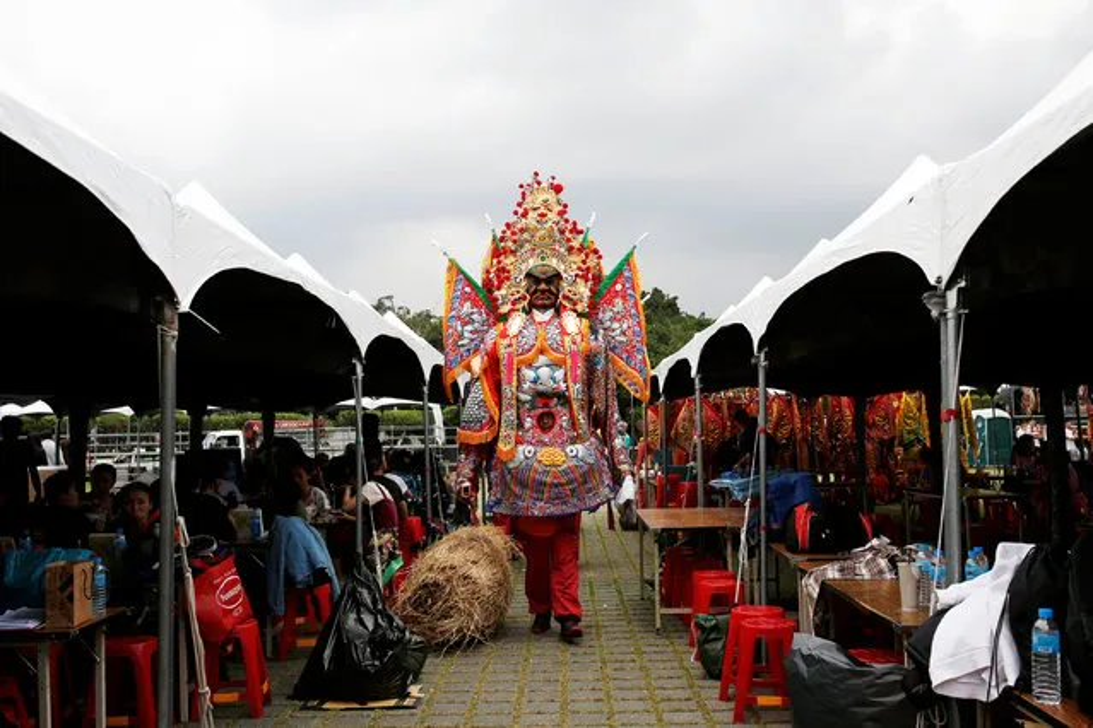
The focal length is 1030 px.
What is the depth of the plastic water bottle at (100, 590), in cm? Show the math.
Endpoints: (100, 557), (100, 615)
True size: about 26.7 cm
Apparent size = 615 - 557 = 58 px
Depth = focal length * true size / apparent size = 1030 * 26.7 / 58 = 474.2 cm
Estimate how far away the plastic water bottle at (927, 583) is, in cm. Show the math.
Endpoints: (926, 559), (926, 606)
True size: about 21.6 cm
Apparent size = 606 - 559 = 47 px
Depth = focal length * true size / apparent size = 1030 * 21.6 / 47 = 473.4 cm
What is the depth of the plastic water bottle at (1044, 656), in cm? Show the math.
Endpoints: (1045, 607), (1046, 705)
True size: about 32.5 cm
Apparent size = sqrt((1046 - 1045)^2 + (705 - 607)^2) = 98 px
Depth = focal length * true size / apparent size = 1030 * 32.5 / 98 = 341.6 cm
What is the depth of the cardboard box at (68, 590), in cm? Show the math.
Endpoints: (68, 560), (68, 628)
True size: about 29.2 cm
Apparent size = 628 - 560 = 68 px
Depth = focal length * true size / apparent size = 1030 * 29.2 / 68 = 442.3 cm
